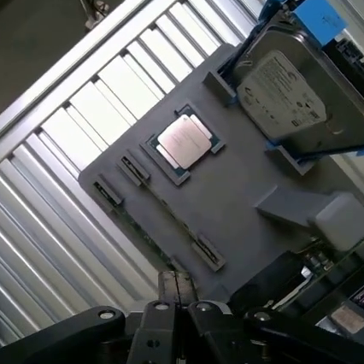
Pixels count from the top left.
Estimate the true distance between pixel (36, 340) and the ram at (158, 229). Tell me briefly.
About 25.7cm.
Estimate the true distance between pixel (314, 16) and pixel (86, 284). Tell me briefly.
About 30.2cm.
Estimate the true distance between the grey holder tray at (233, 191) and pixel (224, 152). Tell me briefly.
About 4.0cm.
